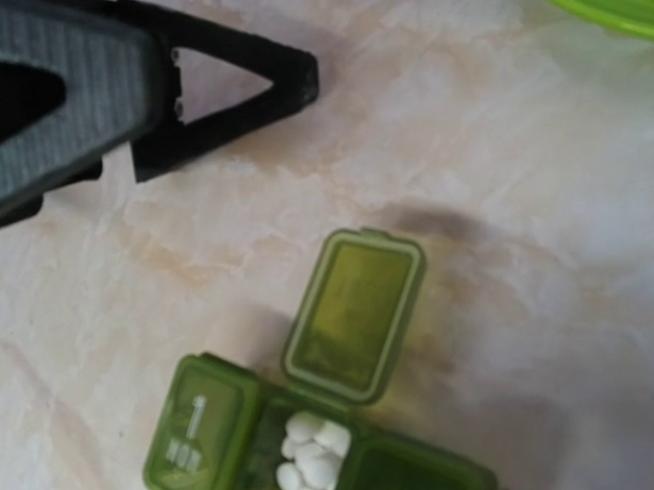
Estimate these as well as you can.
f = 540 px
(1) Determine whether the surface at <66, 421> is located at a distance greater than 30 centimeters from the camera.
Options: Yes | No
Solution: No
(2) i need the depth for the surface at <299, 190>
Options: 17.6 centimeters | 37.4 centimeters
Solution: 17.6 centimeters
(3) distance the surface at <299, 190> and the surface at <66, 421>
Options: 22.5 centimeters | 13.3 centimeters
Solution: 13.3 centimeters
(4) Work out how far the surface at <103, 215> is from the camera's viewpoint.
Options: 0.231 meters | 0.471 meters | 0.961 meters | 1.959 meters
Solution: 0.231 meters
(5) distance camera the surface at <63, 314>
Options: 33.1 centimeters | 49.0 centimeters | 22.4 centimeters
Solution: 22.4 centimeters
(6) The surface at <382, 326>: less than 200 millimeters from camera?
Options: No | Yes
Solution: Yes
